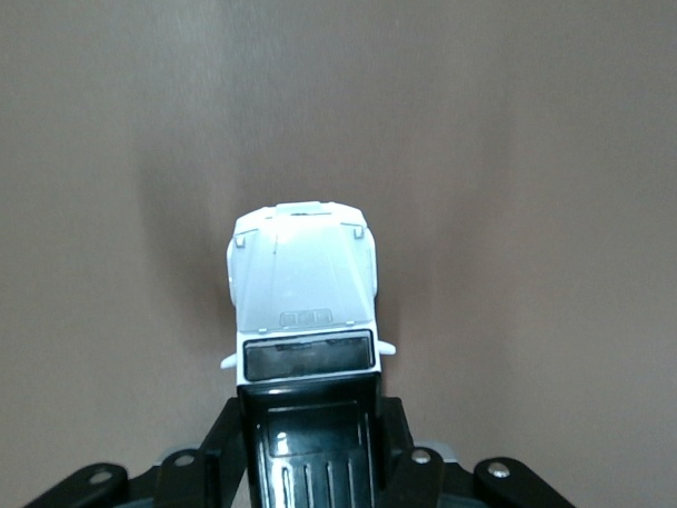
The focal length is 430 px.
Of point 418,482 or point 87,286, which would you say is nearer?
point 418,482

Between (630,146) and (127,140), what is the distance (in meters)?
0.201

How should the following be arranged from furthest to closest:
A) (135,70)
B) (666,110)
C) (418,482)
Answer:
(666,110) → (135,70) → (418,482)

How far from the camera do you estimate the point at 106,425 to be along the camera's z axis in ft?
0.559

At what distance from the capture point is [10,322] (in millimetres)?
162

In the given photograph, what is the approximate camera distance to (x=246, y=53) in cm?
15.8

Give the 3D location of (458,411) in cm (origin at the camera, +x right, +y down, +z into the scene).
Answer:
(5.2, 6.8, 18.5)

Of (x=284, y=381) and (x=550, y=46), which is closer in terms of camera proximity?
(x=284, y=381)

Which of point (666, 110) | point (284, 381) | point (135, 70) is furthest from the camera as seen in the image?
point (666, 110)

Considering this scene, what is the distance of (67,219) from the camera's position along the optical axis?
0.159 m

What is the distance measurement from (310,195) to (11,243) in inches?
4.40

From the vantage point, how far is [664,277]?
0.613ft

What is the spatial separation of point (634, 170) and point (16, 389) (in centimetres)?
26.4

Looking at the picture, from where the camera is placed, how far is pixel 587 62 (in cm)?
17.1

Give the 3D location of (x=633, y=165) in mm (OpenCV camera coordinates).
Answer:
(124, -37, 179)

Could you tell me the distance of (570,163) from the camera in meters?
0.176

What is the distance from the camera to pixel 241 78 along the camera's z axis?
0.159 meters

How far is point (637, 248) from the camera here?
184mm

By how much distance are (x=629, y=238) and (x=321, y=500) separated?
0.535 ft

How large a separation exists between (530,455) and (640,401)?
5.7 cm

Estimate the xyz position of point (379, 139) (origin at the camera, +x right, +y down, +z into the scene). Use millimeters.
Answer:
(16, -44, 167)

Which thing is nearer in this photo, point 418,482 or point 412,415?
point 418,482

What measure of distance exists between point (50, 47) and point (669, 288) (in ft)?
0.871
